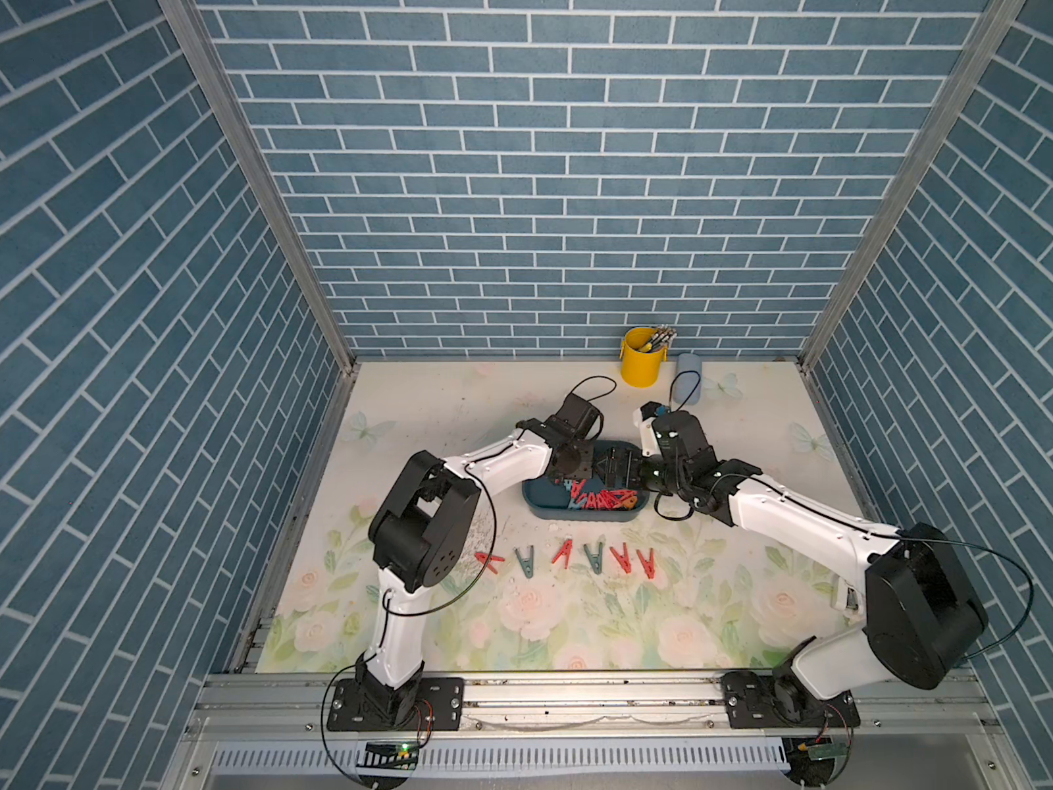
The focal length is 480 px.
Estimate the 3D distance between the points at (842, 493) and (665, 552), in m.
0.410
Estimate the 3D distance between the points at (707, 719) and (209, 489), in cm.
85.8
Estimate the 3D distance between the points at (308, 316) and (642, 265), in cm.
76.0
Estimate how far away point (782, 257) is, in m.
1.046
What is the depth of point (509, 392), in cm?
117.0
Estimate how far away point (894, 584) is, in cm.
43.4
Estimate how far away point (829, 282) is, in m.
1.100
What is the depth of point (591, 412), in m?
0.802
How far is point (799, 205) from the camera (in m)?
0.959
